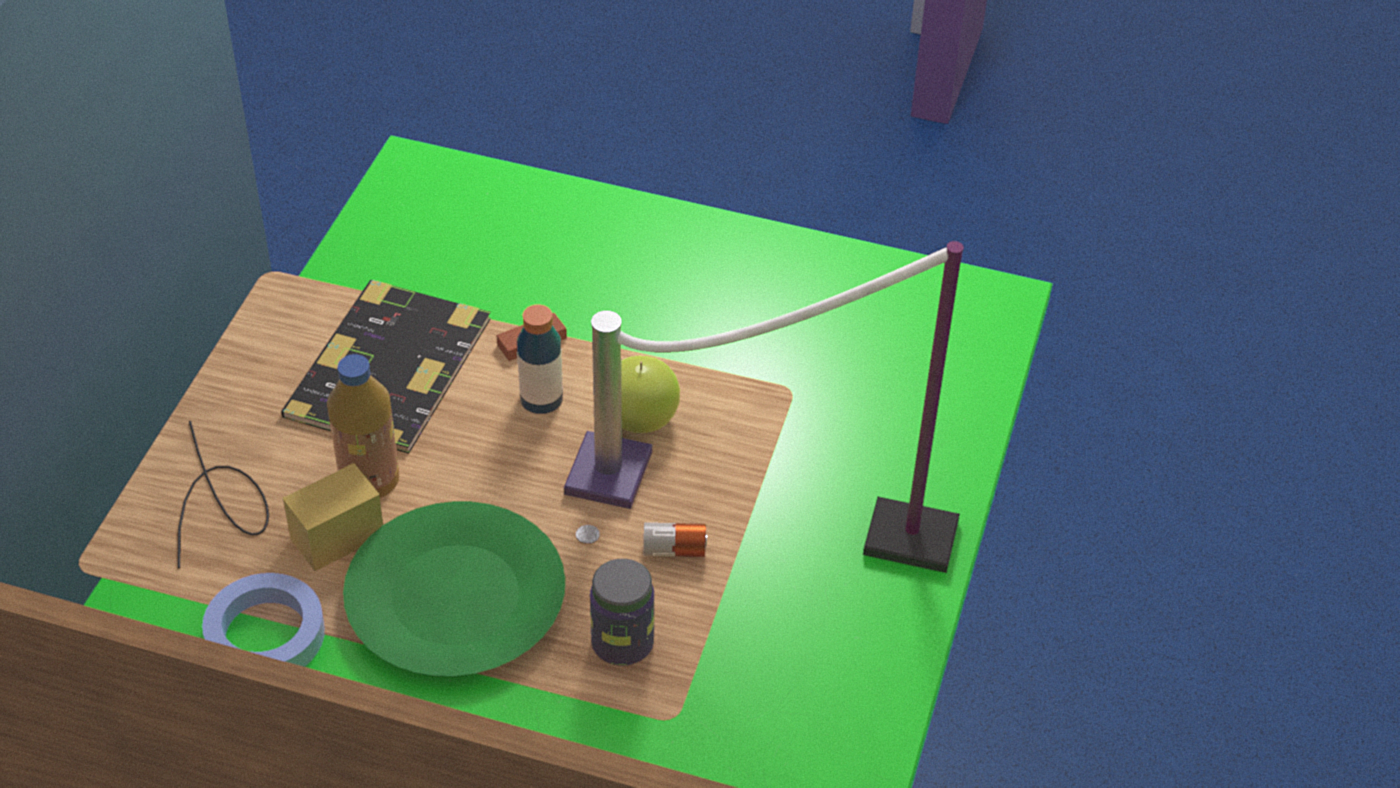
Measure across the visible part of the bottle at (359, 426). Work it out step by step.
Physical size ≈ 5.9 cm
Edge pixels: (331, 430), (392, 422)
Apparent size = √((392 − 331)² + (430 − 422)²) = 62 px
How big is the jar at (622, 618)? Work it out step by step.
Physical size ≈ 10.5 cm
Edge pixels: (622, 558), (622, 665)
Apparent size = 665 − 558 = 107 px
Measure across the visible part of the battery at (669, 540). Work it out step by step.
Physical size ≈ 6.1 cm
Edge pixels: (644, 540), (706, 540)
Apparent size = 706 − 644 = 62 px
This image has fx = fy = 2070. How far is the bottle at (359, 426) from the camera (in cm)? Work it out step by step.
Distance from the camera = focal length × physical size / apparent size = 2070 × 5.9 / 62 = 197.0 cm
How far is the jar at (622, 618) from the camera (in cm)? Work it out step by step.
Distance from the camera = focal length × physical size / apparent size = 2070 × 10.5 / 107 = 203.1 cm
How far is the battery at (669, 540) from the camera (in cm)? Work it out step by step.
Distance from the camera = focal length × physical size / apparent size = 2070 × 6.1 / 62 = 203.7 cm
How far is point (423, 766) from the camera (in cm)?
137.4
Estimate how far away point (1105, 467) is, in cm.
337.2
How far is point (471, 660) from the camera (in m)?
1.935
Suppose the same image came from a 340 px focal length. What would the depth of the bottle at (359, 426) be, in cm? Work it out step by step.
Distance from the camera = focal length × physical size / apparent size = 340 × 5.9 / 62 = 32.4 cm
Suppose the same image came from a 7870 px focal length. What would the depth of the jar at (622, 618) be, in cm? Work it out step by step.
Distance from the camera = focal length × physical size / apparent size = 7870 × 10.5 / 107 = 772.3 cm
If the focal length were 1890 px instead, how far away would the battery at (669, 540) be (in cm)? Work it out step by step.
Distance from the camera = focal length × physical size / apparent size = 1890 × 6.1 / 62 = 186.0 cm
